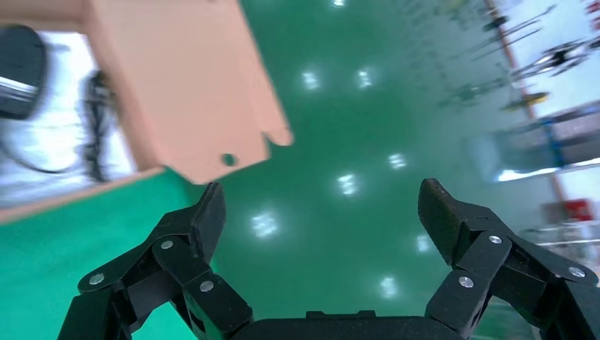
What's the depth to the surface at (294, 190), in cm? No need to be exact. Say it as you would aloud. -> Fifty-six centimetres
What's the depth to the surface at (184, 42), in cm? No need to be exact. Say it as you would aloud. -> Forty-four centimetres
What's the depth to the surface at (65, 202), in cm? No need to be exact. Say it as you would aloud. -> Thirty-five centimetres
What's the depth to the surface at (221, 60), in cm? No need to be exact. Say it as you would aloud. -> Forty-eight centimetres
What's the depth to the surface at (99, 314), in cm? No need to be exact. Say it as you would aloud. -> Eight centimetres
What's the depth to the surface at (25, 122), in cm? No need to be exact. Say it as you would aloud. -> Thirty-five centimetres
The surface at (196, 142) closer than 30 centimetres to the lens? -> No
